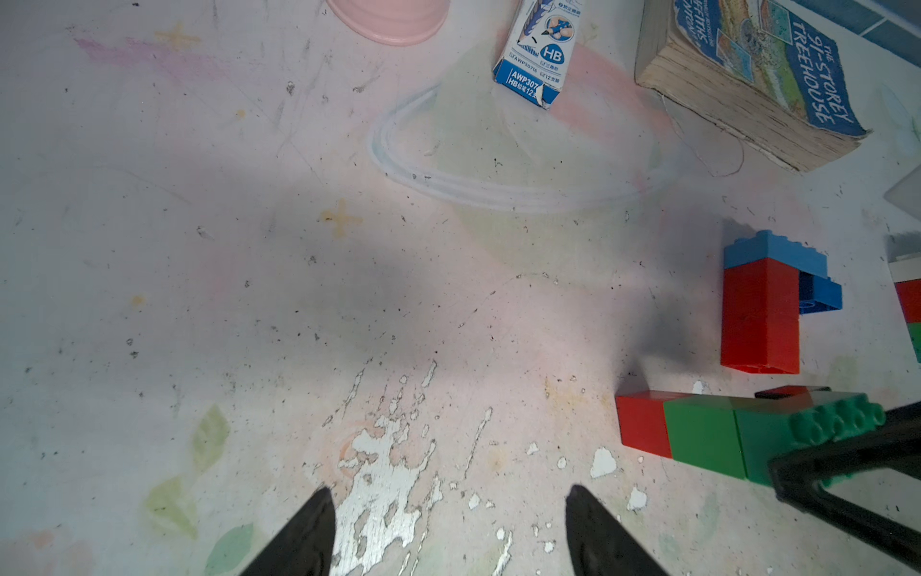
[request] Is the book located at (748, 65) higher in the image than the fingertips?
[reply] Yes.
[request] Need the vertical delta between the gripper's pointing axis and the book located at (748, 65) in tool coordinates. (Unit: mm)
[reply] Up by 135 mm.
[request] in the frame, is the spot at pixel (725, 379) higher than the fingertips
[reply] Yes.
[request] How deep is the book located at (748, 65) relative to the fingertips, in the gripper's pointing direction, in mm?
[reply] 257 mm.
